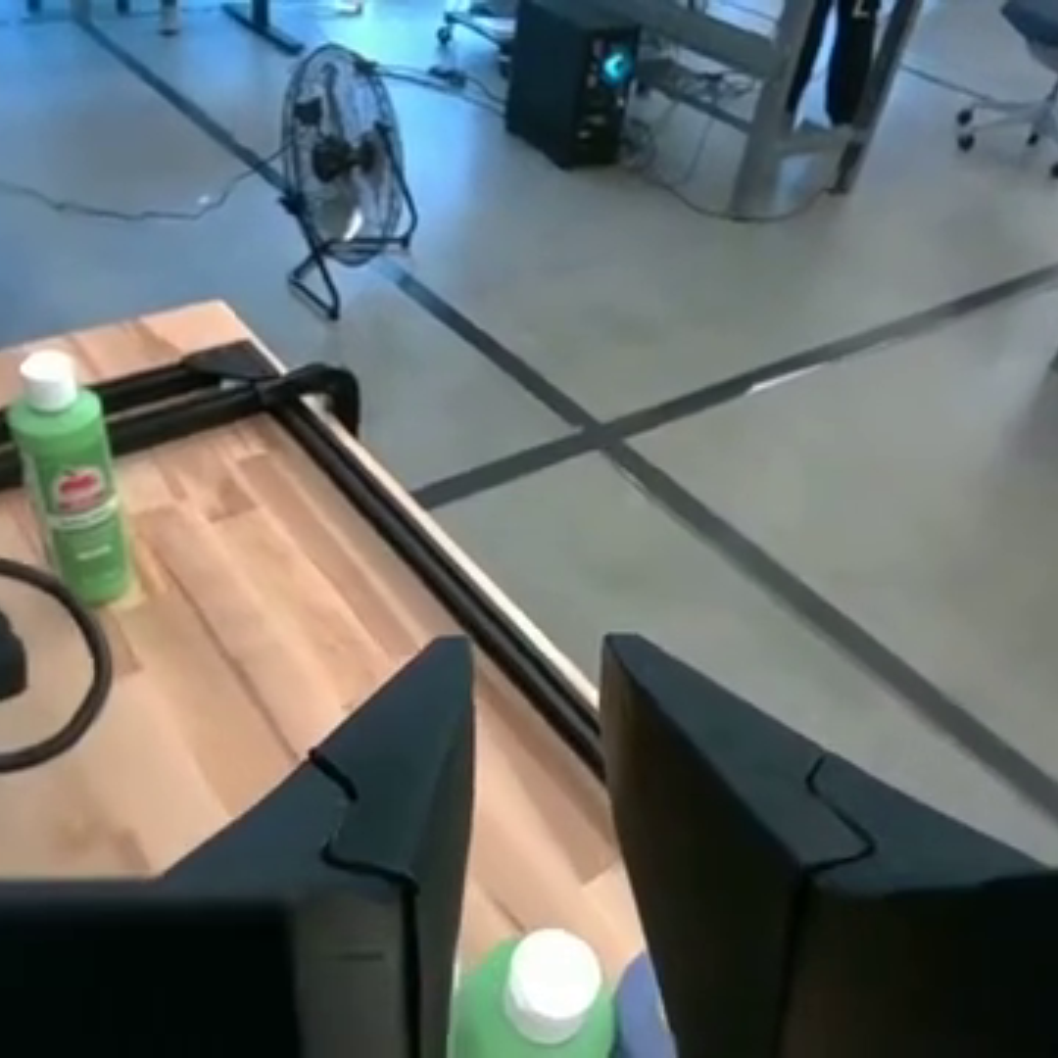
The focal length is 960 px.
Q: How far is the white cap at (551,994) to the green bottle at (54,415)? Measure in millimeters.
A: 399 mm
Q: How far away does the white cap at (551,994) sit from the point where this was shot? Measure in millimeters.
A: The white cap at (551,994) sits about 288 mm away.
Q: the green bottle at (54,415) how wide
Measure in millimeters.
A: Around 48 mm, I'd say.
